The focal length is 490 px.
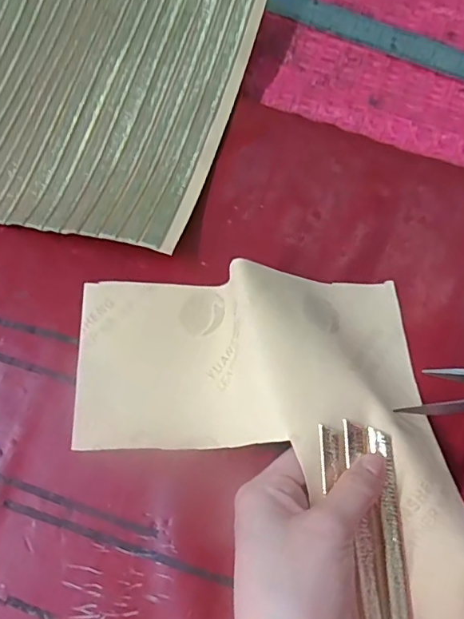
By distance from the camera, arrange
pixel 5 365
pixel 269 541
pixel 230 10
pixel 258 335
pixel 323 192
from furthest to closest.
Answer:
pixel 230 10 → pixel 323 192 → pixel 5 365 → pixel 258 335 → pixel 269 541

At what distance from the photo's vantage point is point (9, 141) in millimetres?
335

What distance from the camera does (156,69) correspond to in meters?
0.351

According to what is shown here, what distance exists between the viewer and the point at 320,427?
22.4 centimetres

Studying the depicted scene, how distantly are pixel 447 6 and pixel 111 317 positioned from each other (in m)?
0.341

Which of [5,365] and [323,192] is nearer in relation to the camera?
[5,365]

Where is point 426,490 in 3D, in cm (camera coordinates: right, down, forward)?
(9.1, 8.5, 21.8)

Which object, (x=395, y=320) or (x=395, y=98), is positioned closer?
(x=395, y=320)

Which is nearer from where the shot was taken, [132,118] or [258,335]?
[258,335]

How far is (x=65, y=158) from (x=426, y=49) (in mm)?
267

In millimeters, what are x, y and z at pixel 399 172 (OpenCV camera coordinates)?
(107, -84, 331)

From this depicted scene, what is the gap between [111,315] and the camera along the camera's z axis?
0.929 ft

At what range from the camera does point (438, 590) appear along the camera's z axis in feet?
0.666

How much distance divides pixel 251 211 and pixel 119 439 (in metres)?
0.160

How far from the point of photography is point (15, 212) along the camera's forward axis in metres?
0.302

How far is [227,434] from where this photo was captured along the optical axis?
24.9 cm

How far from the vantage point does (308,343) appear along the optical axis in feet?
0.820

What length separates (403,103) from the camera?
0.370m

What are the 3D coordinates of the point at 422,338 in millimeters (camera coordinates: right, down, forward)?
(109, 18, 281)

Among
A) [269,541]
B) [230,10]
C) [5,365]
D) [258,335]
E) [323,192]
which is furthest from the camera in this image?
[230,10]

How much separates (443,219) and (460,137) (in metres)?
0.074

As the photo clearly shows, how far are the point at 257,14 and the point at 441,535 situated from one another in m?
0.349

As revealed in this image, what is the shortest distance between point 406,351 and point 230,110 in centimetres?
18.8
